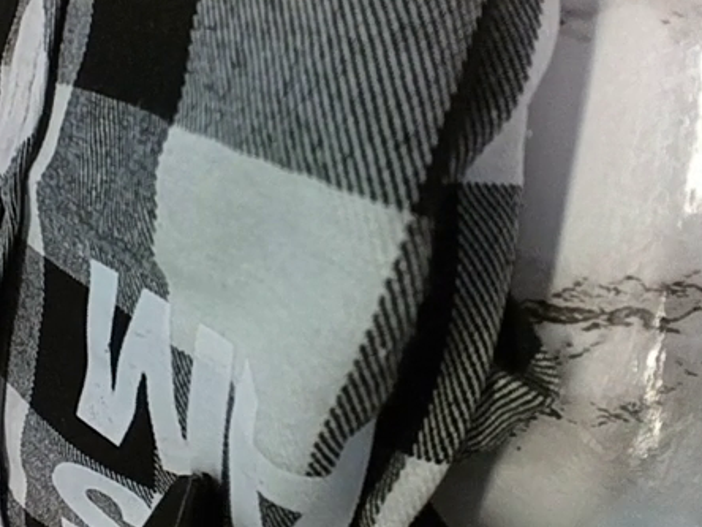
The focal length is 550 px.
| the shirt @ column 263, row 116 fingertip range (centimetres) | 7.2 |
